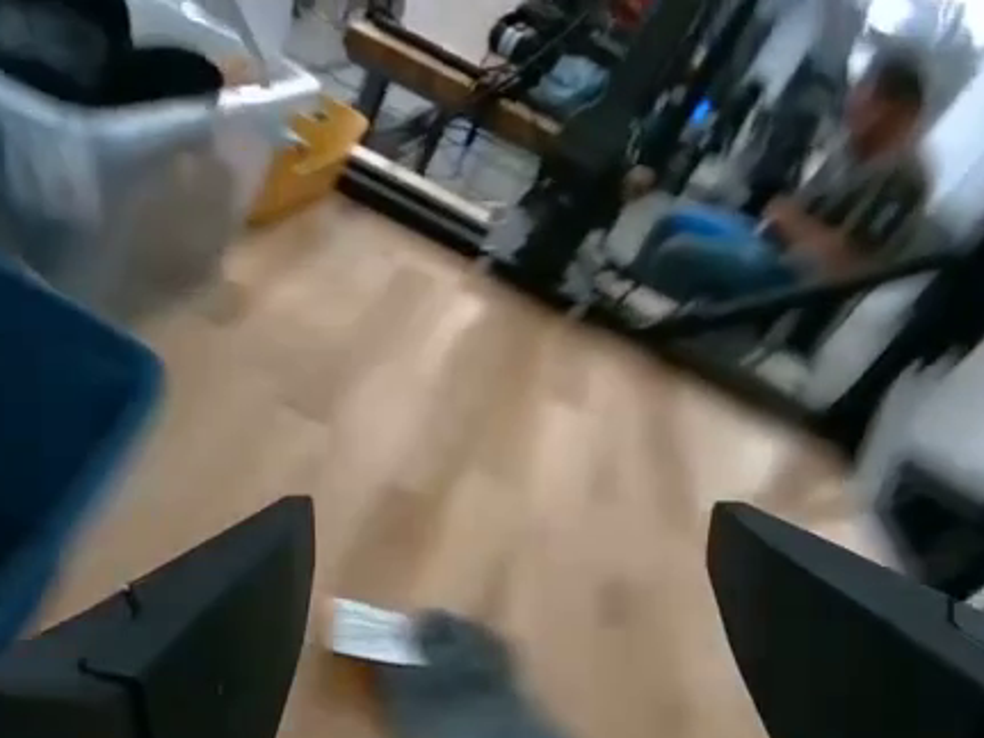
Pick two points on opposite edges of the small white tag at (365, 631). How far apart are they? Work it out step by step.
Physical size ≈ 3.7 cm
Edges: (333, 625), (414, 641)
Apparent size = √((414 − 333)² + (641 − 625)²) = 83 px
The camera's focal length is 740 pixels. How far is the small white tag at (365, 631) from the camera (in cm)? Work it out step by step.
Distance = focal length × physical size / apparent size = 740 × 3.7 / 83 = 33.0 cm
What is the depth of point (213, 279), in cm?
52.3
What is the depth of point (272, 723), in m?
0.090
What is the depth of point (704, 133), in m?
2.460
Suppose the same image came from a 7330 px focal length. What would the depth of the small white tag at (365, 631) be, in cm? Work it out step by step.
Distance = focal length × physical size / apparent size = 7330 × 3.7 / 83 = 326.8 cm
